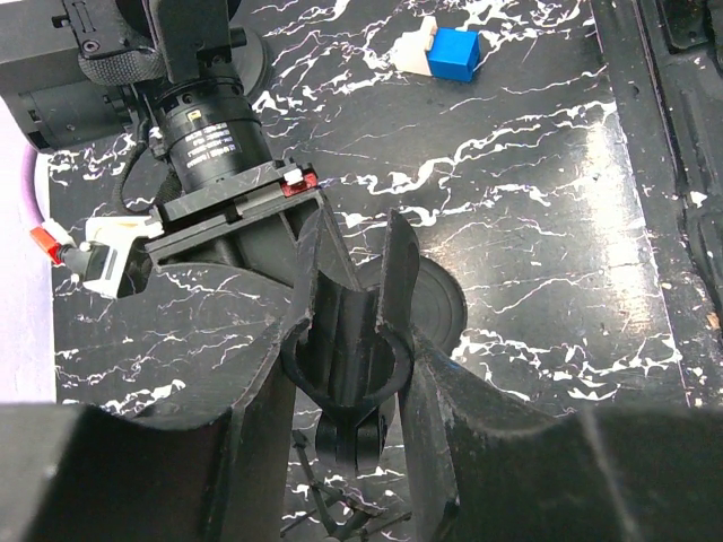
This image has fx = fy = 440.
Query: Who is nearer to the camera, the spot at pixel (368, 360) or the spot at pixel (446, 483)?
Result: spot at pixel (446, 483)
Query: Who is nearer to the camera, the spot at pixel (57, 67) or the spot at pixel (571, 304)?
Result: spot at pixel (57, 67)
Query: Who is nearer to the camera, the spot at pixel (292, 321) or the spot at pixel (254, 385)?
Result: spot at pixel (254, 385)
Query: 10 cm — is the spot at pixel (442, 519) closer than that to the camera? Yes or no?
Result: Yes.
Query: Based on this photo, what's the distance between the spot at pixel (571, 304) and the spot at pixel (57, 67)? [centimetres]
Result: 39.4
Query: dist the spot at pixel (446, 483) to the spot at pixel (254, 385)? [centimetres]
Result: 4.0
